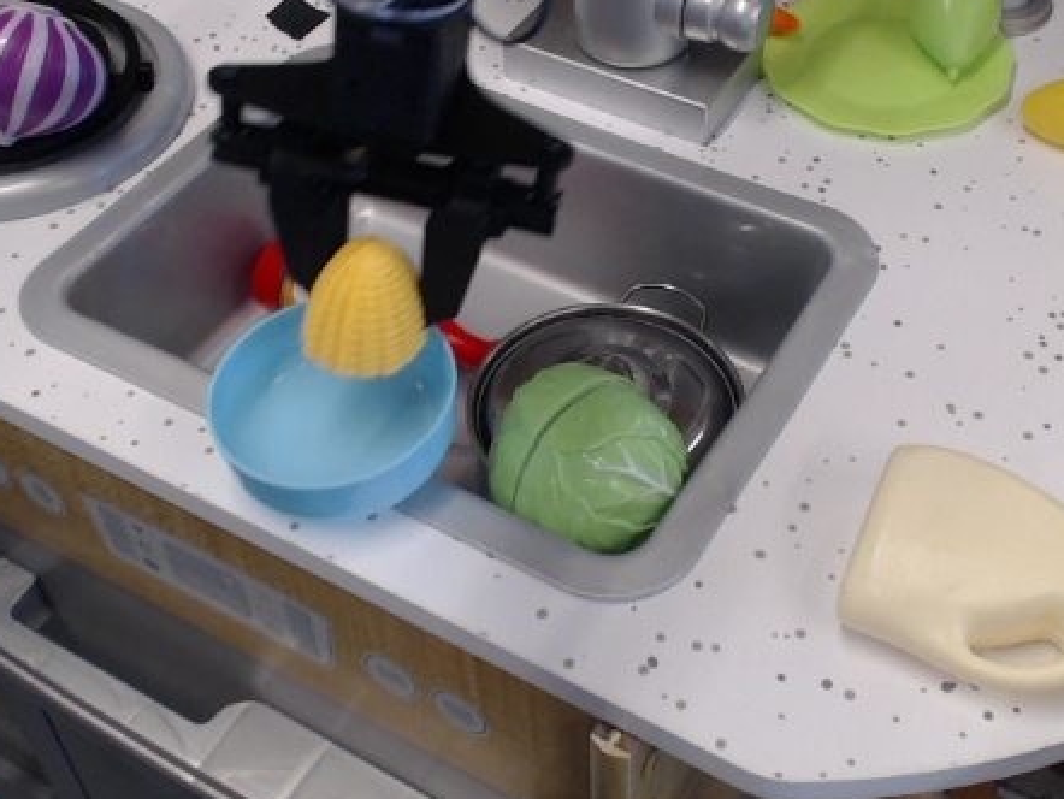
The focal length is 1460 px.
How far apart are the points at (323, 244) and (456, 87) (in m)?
0.064
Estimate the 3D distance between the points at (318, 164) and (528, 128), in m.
0.059
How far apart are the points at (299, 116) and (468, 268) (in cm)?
6.3
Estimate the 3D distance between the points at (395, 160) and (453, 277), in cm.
3.7
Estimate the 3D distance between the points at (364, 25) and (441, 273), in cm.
8.0
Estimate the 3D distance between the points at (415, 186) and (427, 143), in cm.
2.2
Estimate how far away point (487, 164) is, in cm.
40.8
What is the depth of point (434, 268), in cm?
41.9
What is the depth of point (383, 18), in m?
0.357
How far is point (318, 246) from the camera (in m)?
0.428
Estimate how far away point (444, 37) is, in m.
0.372
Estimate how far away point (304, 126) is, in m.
0.407
